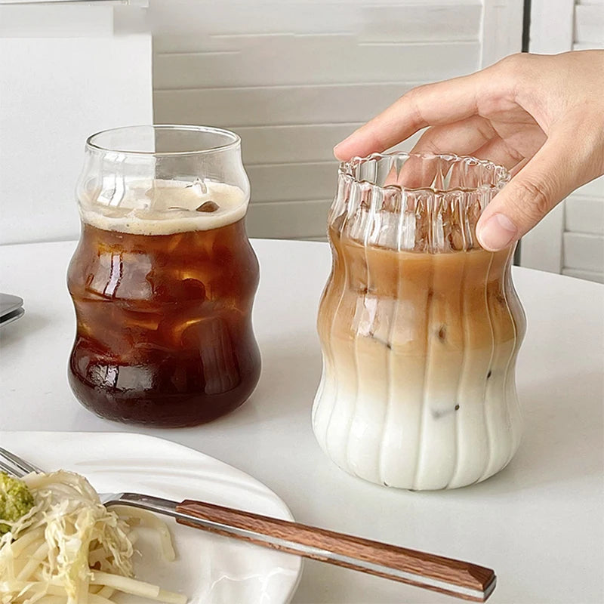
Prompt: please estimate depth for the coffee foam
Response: 60.1 cm.

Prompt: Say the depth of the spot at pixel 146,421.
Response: 61.3 cm, roughly.

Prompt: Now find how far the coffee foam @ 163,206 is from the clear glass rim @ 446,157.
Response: It's about 11.5 cm.

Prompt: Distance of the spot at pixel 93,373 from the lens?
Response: Approximately 61.3 cm.

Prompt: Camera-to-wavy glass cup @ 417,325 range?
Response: Maybe 55.1 cm.

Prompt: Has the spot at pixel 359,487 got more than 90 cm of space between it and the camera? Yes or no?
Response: no

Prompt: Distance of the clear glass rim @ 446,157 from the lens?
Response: The depth is 60.5 cm.

